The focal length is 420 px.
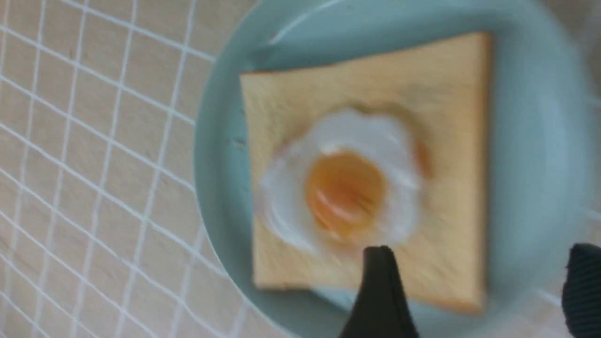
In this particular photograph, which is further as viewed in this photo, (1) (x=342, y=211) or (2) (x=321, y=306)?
(2) (x=321, y=306)

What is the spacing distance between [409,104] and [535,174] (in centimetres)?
5.9

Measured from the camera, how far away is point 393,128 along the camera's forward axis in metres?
0.19

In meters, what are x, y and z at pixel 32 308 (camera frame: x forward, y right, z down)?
(0.387, -0.251, 0.119)

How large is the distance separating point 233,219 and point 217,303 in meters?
0.07

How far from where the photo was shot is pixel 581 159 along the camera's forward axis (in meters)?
0.17

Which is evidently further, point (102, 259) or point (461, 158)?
point (102, 259)

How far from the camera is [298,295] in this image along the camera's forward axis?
0.24 meters

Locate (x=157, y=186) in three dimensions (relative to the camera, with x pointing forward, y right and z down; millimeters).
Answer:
(294, -105, 7)

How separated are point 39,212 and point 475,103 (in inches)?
14.06

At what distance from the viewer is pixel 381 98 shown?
19.2 cm

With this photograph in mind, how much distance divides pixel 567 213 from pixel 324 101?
115 mm

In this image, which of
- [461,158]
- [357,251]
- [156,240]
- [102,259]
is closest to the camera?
[461,158]

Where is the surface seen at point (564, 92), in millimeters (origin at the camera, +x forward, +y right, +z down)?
(162, 96, -32)

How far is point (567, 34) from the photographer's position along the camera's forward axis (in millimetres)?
171

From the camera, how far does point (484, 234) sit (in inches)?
7.52

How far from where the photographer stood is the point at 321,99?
8.08 inches

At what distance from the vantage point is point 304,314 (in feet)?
0.76

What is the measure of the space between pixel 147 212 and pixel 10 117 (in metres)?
0.17

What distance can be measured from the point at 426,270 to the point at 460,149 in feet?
0.19

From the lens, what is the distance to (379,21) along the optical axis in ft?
0.66

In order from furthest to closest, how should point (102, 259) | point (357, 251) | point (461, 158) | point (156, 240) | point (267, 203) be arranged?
point (102, 259)
point (156, 240)
point (267, 203)
point (357, 251)
point (461, 158)

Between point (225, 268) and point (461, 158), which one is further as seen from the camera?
point (225, 268)
